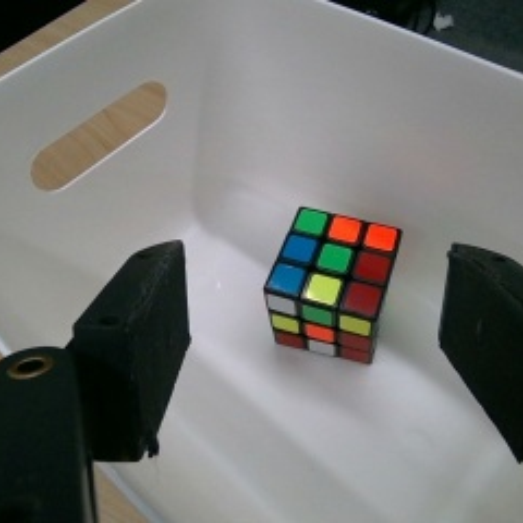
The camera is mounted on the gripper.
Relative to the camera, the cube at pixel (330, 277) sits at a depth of 9.0 inches.
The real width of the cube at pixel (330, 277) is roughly 2.2 inches.
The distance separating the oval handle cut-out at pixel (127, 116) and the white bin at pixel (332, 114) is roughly 8.7 inches.
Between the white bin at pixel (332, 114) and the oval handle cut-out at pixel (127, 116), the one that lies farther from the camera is the oval handle cut-out.
